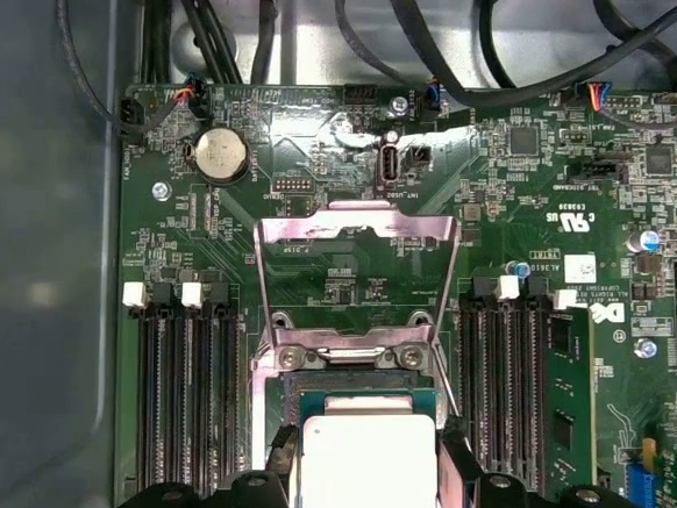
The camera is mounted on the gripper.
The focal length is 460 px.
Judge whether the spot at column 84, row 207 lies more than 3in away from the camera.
Yes.

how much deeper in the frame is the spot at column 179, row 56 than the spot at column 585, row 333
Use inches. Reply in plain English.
I'd say 1.9in.

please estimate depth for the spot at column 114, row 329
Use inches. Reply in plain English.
Depth: 7.0in.

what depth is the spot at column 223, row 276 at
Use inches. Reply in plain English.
The spot at column 223, row 276 sits about 7.2in away.

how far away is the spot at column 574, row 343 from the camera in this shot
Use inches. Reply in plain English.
Approximately 6.3in.

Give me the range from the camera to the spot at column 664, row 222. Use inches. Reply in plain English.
Depth: 7.5in.

